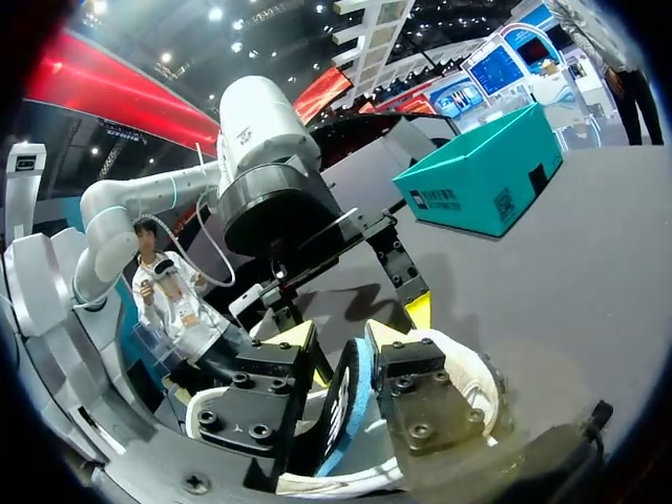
Of point (489, 394) and point (166, 129), the more remote from the camera is point (166, 129).
In this image, the depth of point (420, 158) is roughly 77.7 cm.
Point (267, 186) lies at roughly 11.9 cm from the camera.
In camera coordinates, point (316, 148) has a depth of 21.3 cm.
Seen from the camera, point (407, 171) lies at a depth of 61.9 cm.
Relative to the camera, point (423, 134) sits at a depth of 65.5 cm.
The distance of point (166, 129) from point (423, 134) is about 602.1 cm.
